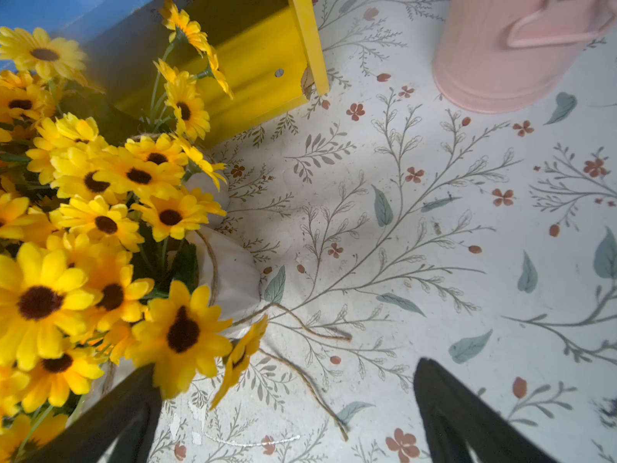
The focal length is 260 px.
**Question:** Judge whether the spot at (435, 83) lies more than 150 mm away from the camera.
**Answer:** Yes.

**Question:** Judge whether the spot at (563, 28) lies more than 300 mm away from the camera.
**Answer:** No.

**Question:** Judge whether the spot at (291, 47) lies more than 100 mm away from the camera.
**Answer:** Yes.

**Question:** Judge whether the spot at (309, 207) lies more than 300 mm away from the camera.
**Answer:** No.

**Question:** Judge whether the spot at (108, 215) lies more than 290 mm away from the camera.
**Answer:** No.

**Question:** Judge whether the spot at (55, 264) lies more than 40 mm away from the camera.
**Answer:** Yes.

